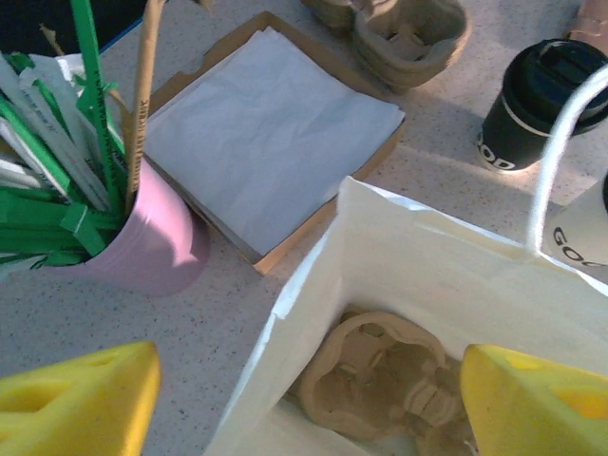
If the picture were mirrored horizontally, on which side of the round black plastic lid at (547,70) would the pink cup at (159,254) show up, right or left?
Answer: Right
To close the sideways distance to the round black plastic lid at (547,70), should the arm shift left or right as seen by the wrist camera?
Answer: Right
